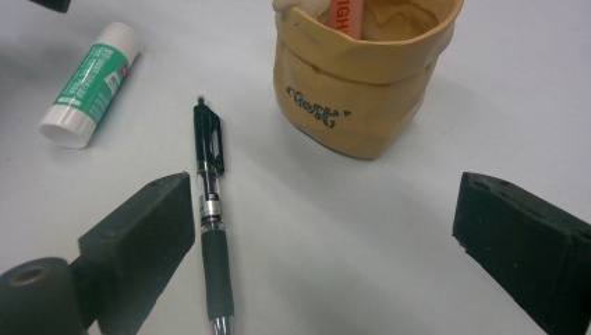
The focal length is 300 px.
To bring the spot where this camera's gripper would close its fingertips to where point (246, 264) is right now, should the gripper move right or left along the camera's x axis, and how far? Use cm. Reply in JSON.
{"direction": "left", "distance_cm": 3.2}

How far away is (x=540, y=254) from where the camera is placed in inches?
2.57

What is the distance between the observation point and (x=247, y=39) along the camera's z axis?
23.9 centimetres

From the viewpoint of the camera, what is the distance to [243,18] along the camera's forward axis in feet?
0.839

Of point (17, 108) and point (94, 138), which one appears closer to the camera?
point (94, 138)

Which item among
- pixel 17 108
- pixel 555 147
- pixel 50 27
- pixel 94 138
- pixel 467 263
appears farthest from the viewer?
pixel 50 27

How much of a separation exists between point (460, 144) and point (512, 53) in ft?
0.313

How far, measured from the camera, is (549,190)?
15.3 cm

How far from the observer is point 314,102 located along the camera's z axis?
14.6cm

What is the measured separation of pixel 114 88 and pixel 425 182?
0.206 metres

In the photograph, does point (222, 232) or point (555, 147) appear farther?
point (555, 147)

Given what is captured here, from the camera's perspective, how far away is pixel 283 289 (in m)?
0.136

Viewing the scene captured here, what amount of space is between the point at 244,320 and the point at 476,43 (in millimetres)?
235

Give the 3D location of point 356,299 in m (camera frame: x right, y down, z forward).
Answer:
(0.027, 0.058, 0.132)

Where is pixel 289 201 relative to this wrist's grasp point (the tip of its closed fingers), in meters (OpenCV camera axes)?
(-0.012, 0.012, 0.047)

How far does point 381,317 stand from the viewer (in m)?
0.128

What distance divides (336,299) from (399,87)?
0.310ft

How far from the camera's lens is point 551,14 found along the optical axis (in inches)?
9.04

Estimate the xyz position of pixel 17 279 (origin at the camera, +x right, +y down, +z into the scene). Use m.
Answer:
(-0.046, 0.019, 0.049)

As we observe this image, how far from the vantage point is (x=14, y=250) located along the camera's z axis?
0.510ft

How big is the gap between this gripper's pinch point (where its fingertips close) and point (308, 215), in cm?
4.6

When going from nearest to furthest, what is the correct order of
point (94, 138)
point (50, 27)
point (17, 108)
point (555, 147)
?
point (555, 147) < point (94, 138) < point (17, 108) < point (50, 27)

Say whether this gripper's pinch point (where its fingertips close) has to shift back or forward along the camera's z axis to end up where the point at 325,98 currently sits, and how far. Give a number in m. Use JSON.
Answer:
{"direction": "forward", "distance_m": 0.026}

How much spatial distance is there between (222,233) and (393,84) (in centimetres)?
10.1

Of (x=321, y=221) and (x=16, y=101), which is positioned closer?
(x=321, y=221)

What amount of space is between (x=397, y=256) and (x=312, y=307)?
4.6cm

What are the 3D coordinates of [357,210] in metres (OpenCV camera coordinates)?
(0.032, 0.022, 0.155)
